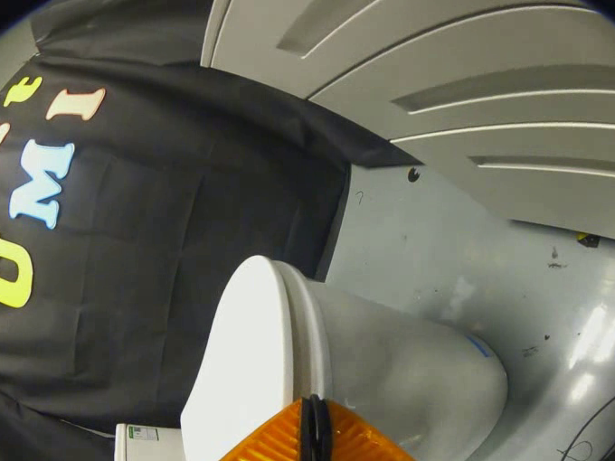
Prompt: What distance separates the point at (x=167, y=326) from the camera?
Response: The point at (x=167, y=326) sits about 37.1 inches away.

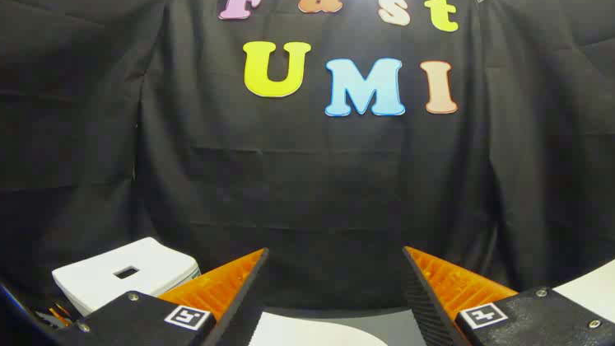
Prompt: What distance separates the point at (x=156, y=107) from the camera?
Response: The point at (x=156, y=107) sits about 44.4 inches away.

